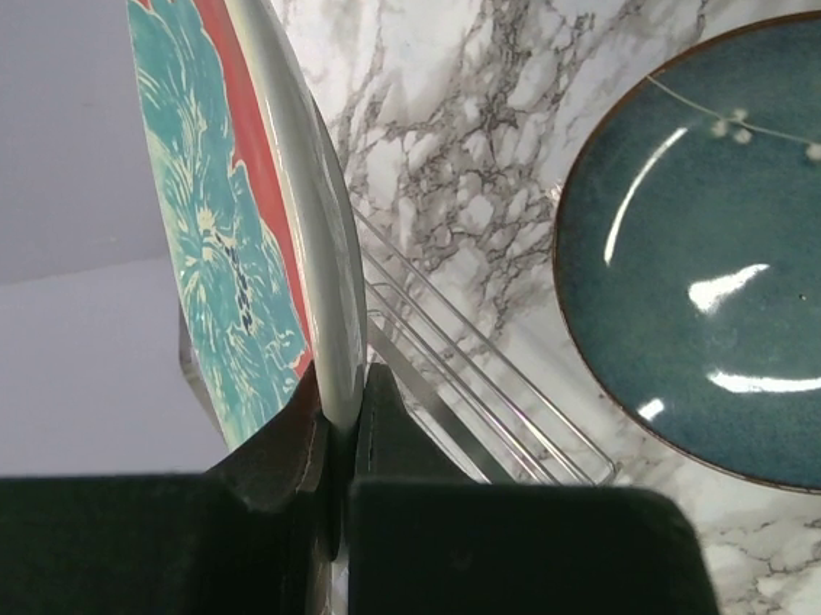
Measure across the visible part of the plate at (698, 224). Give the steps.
Physical size ≈ 20.4 cm
Opposite edges: (696, 47), (696, 459)
Size in pixels = 459 - 47 = 412 px
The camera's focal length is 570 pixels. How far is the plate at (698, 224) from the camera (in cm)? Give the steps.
Distance from the camera = focal length · physical size / size in pixels = 570 · 20.4 / 412 = 28.2 cm
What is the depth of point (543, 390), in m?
0.392
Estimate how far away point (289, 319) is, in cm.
17.5
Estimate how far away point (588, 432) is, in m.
0.374
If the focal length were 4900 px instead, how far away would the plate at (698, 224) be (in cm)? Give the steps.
Distance from the camera = focal length · physical size / size in pixels = 4900 · 20.4 / 412 = 242.6 cm
